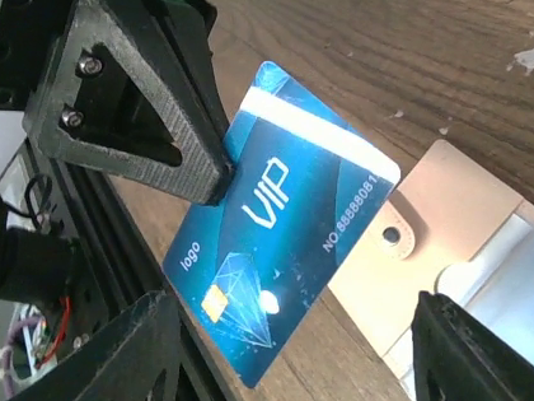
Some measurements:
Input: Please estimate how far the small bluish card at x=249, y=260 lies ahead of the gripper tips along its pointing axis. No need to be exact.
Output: Roughly 5 cm.
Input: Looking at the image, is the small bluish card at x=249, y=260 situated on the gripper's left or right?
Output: I'd say left.
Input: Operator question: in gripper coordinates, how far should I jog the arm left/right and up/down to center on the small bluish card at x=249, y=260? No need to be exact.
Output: You'd move 1 cm to the left and 2 cm down.
